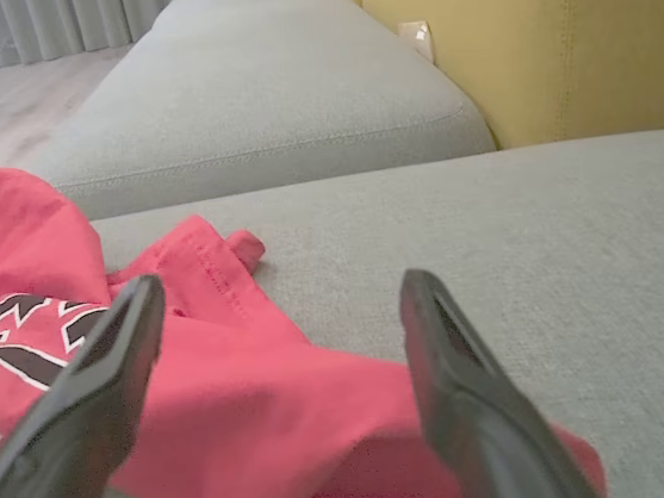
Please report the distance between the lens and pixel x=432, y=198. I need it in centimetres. 38.4
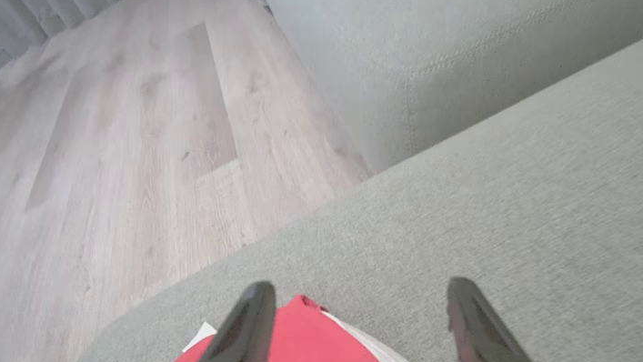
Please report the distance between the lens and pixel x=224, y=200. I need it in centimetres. 107.3
